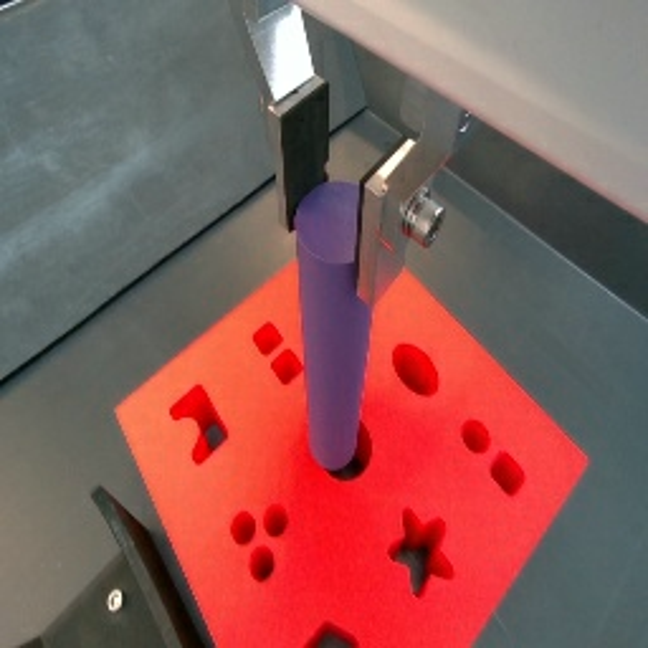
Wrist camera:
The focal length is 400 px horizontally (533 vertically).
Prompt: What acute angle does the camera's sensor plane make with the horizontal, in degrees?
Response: 35°.

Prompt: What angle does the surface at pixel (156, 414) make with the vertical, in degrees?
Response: 89°.

